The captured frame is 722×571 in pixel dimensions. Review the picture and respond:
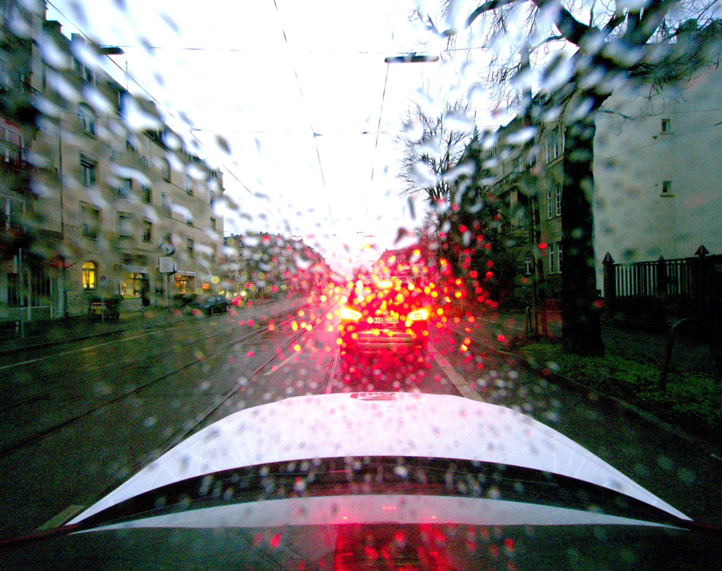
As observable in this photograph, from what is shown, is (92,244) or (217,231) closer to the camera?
(92,244)

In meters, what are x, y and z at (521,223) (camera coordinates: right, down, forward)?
(14.14, -5.37, 24.01)

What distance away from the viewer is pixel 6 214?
48.9ft

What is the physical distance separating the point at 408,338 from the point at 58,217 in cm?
2299

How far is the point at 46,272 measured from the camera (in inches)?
657

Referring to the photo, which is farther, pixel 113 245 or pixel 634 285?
pixel 113 245

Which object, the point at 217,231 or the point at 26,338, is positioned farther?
the point at 217,231

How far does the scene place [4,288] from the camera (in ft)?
47.5

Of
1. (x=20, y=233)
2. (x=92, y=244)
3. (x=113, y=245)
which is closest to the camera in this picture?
(x=20, y=233)

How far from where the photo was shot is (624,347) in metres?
5.40

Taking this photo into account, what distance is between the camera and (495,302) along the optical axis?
1632 centimetres

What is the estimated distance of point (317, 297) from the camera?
47.4 meters

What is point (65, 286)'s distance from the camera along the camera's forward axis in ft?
57.1

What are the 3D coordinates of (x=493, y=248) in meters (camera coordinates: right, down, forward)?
(10.08, -2.73, 20.82)

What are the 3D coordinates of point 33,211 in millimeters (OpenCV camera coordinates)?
(-18017, -4020, 15914)

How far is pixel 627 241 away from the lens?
1670 cm

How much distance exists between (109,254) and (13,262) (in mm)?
6342

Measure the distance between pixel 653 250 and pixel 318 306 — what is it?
40.0 m

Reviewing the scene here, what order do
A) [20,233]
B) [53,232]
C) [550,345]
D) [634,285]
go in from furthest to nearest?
[53,232] → [20,233] → [634,285] → [550,345]

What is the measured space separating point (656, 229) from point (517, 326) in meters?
15.5

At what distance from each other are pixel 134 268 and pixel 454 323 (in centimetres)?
2458

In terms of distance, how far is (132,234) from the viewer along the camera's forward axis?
71.1ft

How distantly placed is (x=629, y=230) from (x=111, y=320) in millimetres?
31298
